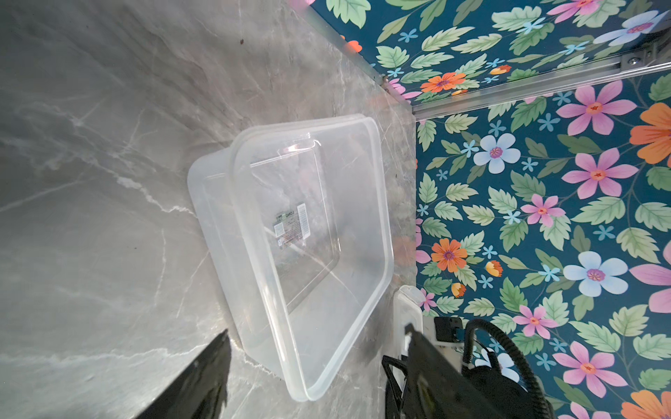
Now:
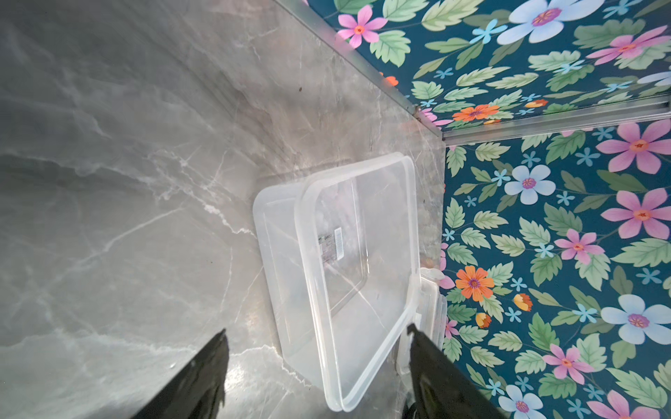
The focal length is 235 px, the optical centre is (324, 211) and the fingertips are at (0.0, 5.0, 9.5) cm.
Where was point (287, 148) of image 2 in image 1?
[229, 111]
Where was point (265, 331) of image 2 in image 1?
[219, 323]
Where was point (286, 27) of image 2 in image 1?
out of view
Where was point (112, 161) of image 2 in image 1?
out of view
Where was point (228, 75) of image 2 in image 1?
[137, 12]
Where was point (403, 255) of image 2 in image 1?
[375, 229]
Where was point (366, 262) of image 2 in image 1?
[336, 240]
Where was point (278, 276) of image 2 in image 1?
[229, 260]
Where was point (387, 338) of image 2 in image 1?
[360, 316]
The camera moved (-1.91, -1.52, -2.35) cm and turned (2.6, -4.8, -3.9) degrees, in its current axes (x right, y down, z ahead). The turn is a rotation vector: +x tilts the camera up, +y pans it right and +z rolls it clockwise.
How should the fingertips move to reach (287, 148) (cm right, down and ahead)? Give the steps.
In image 1: (229, 111)
Lens distortion: small
With the camera's turn undone = (229, 111) rotated by (-2.6, 4.8, 3.9) degrees = (259, 121)
Parallax in x = 259 - 287 = -28 px
Pixels from centre = 259 - 324 = -65 px
Depth = (focal length * move right - pixels from centre * move ahead) / parallax = (235 * (-1.91) - (-65) * (-2.35)) / (-28) = (-448.85 - 152.75) / (-28) = -601.6 / (-28) = 21.5 cm
Right of the camera ≈ -3.5 cm
Down from the camera ≈ -5.4 cm
From the fingertips = (right, down, depth) - fingertips = (-3.5, -5.4, 21.5) - (0.0, 5.0, 9.5) = (-3.5, -10.4, 12.0) cm
Between the fingers? no
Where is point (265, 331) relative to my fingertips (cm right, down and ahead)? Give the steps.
In image 1: (219, 323)
Lens distortion: small
With the camera's turn undone = (219, 323) rotated by (-2.6, 4.8, 3.9) degrees = (232, 325)
Parallax in x = 232 - 265 = -33 px
Pixels from centre = 232 - 324 = -92 px
Depth = (focal length * move right - pixels from centre * move ahead) / parallax = (235 * (-1.91) - (-92) * (-2.35)) / (-33) = (-448.85 - 216.2) / (-33) = -665.05 / (-33) = 20.2 cm
Right of the camera ≈ -5.1 cm
Down from the camera ≈ 9.7 cm
From the fingertips = (right, down, depth) - fingertips = (-5.1, 9.7, 20.2) - (0.0, 5.0, 9.5) = (-5.1, 4.7, 10.7) cm
Between the fingers? no
